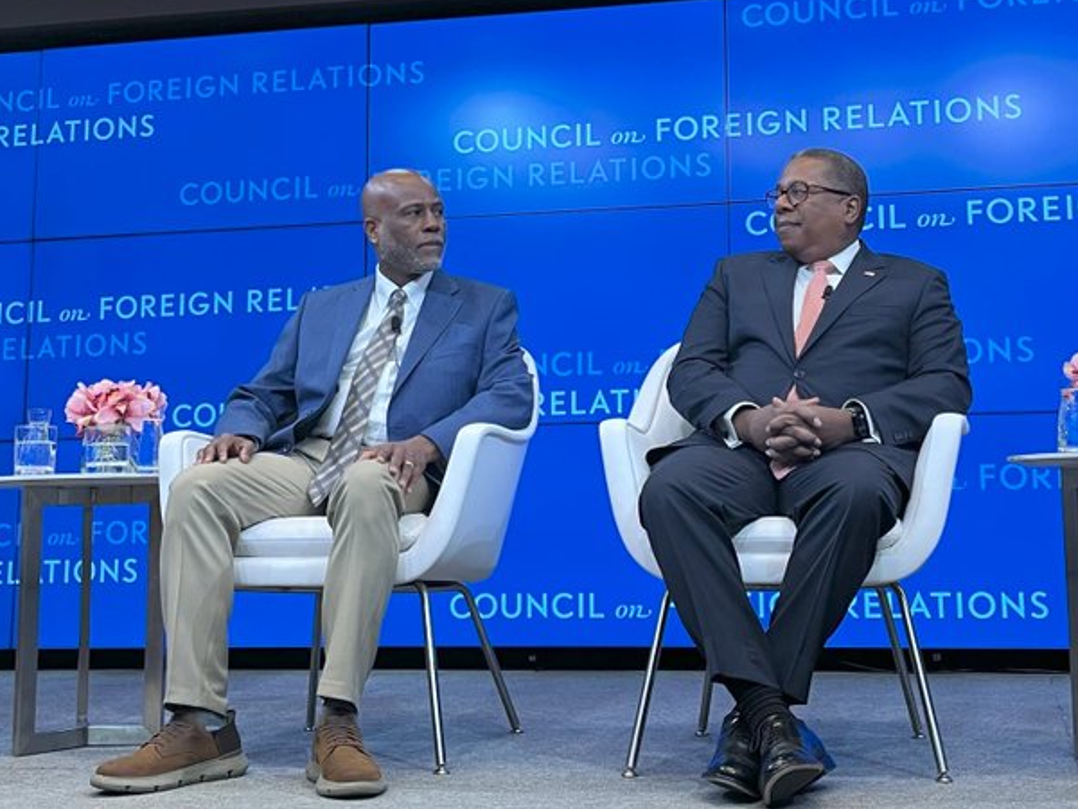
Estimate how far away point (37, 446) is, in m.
3.49
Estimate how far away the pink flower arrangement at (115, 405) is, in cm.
356.2
